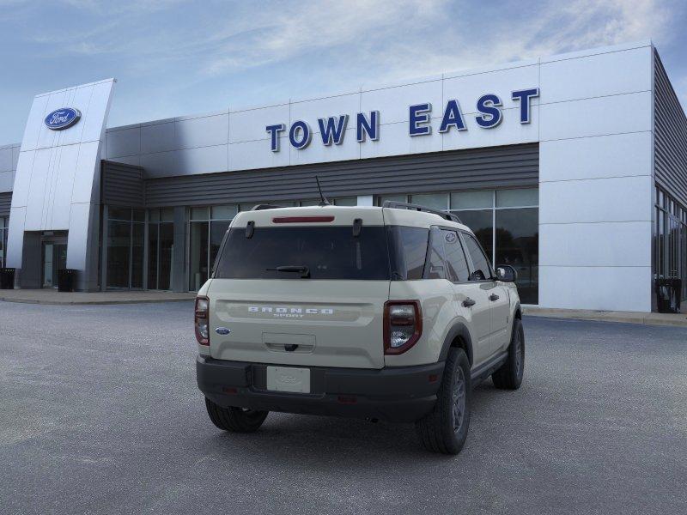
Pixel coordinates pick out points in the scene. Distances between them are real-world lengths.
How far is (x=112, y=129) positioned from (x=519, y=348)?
2512 cm

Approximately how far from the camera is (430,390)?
14.7ft

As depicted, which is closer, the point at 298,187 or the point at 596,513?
the point at 596,513

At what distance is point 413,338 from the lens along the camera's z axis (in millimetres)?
4418

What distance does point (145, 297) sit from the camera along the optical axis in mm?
22094

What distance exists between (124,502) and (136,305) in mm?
17030

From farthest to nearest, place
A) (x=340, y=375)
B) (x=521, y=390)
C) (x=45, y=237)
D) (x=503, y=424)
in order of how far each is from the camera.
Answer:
1. (x=45, y=237)
2. (x=521, y=390)
3. (x=503, y=424)
4. (x=340, y=375)

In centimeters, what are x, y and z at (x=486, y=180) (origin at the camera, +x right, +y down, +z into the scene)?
(431, -232, 1955)

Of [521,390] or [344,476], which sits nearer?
[344,476]

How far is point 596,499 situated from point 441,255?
2145mm

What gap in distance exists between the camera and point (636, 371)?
850cm

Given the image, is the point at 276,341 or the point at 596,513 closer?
the point at 596,513

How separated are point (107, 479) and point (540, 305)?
1609cm

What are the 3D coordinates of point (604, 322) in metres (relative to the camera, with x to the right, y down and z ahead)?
(6.16, 1.53, 15.34)

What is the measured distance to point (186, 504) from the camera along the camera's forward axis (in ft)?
12.6

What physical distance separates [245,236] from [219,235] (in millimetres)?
21153

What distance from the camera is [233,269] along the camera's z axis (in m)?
4.97

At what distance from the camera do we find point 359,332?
443cm

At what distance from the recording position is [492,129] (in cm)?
1925

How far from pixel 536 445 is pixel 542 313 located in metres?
12.4

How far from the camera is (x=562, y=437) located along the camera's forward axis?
5344mm

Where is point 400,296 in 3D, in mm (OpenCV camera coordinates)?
(387, 265, 4398)

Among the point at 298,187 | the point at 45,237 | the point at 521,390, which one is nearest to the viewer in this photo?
the point at 521,390
